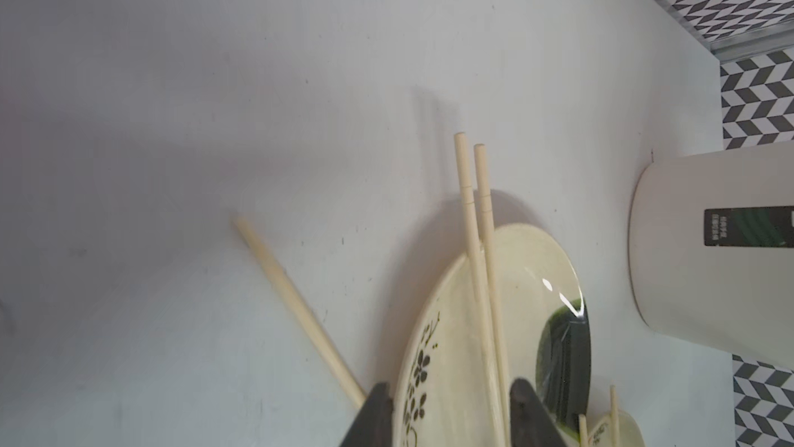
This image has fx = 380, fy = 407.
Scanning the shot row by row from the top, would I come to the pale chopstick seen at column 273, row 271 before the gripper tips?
Yes.
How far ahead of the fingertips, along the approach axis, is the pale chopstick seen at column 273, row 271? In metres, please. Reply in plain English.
Along the gripper's pointing direction, the pale chopstick seen at column 273, row 271 lies ahead of the fingertips by 0.044 m.
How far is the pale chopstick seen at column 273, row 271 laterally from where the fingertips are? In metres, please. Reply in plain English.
The arm's lateral step to align the jaws with the pale chopstick seen at column 273, row 271 is 0.057 m left.
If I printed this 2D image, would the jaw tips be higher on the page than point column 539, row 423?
Yes.
